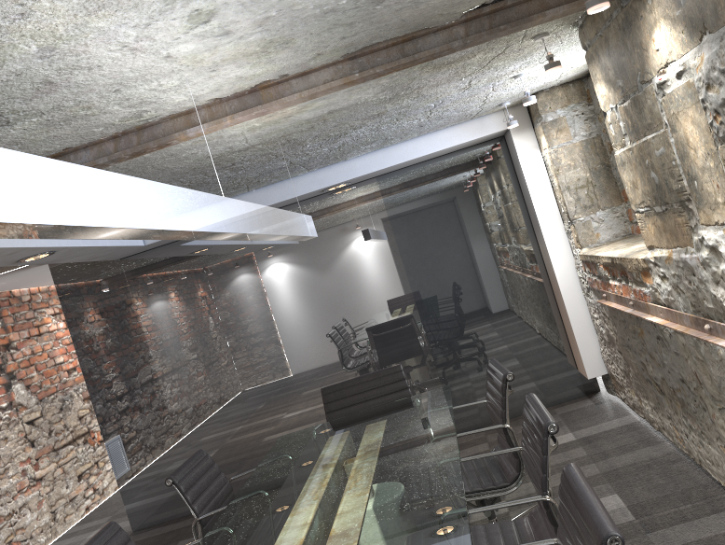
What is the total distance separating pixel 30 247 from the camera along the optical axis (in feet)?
13.9

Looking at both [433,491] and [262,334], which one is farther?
[262,334]

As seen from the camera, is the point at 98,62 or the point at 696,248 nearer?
the point at 98,62

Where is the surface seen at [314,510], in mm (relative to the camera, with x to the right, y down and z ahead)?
(-156, 775, 2711)

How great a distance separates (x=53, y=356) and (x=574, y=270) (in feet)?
12.3

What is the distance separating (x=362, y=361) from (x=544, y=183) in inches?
74.0

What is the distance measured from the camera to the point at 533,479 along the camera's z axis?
254 cm

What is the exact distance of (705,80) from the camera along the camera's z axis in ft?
7.77

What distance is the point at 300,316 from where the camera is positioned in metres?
6.25

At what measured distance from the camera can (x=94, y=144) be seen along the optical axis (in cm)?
305

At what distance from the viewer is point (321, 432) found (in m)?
4.02

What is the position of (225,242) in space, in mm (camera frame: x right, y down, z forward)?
(-1030, -230, 6271)

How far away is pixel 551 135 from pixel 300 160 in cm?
164

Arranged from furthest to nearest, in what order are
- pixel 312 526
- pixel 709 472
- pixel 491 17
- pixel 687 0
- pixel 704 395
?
pixel 709 472 → pixel 704 395 → pixel 491 17 → pixel 312 526 → pixel 687 0

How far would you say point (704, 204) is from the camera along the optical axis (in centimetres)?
275

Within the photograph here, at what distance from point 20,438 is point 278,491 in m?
2.84

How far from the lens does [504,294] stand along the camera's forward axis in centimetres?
609

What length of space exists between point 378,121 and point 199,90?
1.89m

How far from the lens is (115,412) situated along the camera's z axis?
21.0 ft

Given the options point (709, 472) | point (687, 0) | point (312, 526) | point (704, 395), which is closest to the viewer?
point (687, 0)

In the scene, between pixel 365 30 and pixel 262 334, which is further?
pixel 262 334

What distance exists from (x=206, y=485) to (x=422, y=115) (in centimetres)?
243

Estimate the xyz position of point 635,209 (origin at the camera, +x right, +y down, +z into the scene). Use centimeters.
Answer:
(122, -28, 365)
